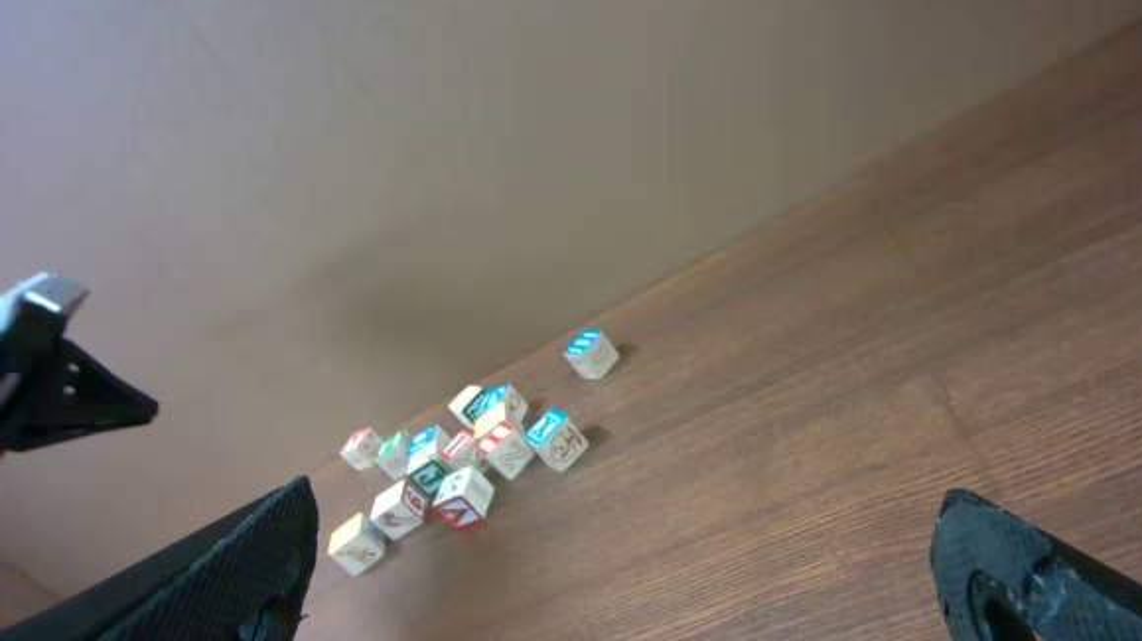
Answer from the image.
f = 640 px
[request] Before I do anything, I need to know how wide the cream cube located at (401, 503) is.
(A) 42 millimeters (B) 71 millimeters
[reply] A
